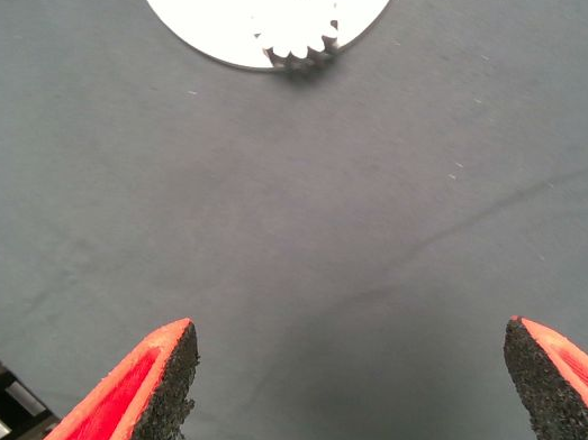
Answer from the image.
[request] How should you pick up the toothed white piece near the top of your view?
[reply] Grip its sides gently.
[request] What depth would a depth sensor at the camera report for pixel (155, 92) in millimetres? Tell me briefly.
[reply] Looks like 229mm.
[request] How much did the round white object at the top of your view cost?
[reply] I can't tell its price from a photo.
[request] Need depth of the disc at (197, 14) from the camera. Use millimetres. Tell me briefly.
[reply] Its depth is about 219mm.
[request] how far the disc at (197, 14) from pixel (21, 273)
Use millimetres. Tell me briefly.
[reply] I'd say 168mm.
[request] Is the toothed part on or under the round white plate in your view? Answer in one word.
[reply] On
